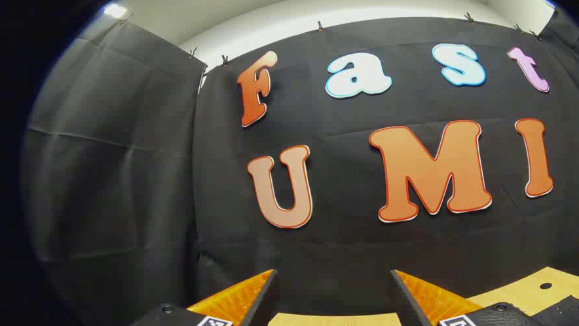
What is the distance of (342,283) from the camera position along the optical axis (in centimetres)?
59.2

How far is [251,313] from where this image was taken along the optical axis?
0.248ft

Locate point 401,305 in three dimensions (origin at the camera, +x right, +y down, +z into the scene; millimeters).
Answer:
(57, 89, 77)

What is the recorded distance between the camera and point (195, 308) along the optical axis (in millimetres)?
74

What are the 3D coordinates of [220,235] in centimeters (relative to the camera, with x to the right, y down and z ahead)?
(-29.6, 32.1, 78.3)

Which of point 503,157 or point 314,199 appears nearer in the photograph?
point 503,157

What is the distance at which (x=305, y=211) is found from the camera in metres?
0.658

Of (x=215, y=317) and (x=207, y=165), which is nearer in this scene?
(x=215, y=317)

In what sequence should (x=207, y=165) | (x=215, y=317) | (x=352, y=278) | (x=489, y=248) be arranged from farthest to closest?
(x=207, y=165)
(x=352, y=278)
(x=489, y=248)
(x=215, y=317)

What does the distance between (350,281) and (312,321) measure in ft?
0.724

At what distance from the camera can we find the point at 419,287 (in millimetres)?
81

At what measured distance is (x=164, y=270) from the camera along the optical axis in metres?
0.604

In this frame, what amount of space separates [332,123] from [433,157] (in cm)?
34.2

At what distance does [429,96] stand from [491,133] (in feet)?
0.748

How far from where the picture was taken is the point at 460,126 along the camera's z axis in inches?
17.30

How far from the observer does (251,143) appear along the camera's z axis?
830mm

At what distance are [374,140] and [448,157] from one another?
228 mm

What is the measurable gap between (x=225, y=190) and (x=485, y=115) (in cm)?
95.1

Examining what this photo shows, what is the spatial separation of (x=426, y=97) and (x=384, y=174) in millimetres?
305

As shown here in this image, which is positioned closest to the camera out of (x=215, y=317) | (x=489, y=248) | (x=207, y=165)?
(x=215, y=317)

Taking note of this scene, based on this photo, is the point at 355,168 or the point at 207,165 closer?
the point at 355,168

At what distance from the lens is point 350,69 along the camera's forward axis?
0.643 metres

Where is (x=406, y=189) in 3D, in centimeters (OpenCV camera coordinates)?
(33.1, 8.3, 52.5)
